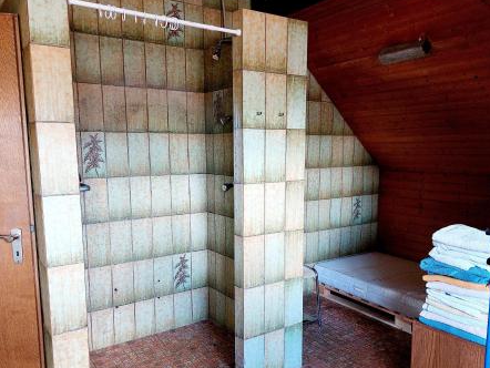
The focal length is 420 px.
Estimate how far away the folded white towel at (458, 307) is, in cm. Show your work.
Edge pixels: (425, 300), (486, 316)
Physical size ≈ 35.9 cm
Size in the image = √((486 - 425)² + (316 - 300)²) = 63 px
Distance = focal length × physical size / size in the image = 420 × 35.9 / 63 = 239.3 cm
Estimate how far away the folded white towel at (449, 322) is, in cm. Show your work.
Edge pixels: (419, 315), (486, 332)
Physical size ≈ 39.1 cm
Size in the image = √((486 - 419)² + (332 - 315)²) = 69 px
Distance = focal length × physical size / size in the image = 420 × 39.1 / 69 = 238.0 cm
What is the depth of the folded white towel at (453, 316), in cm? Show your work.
Edge pixels: (421, 311), (487, 321)
Physical size ≈ 38.0 cm
Size in the image = √((487 - 421)² + (321 - 311)²) = 67 px
Distance = focal length × physical size / size in the image = 420 × 38.0 / 67 = 238.2 cm
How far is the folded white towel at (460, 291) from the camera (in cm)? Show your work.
Edge pixels: (425, 286), (489, 298)
Physical size ≈ 36.5 cm
Size in the image = √((489 - 425)² + (298 - 286)²) = 65 px
Distance = focal length × physical size / size in the image = 420 × 36.5 / 65 = 235.8 cm
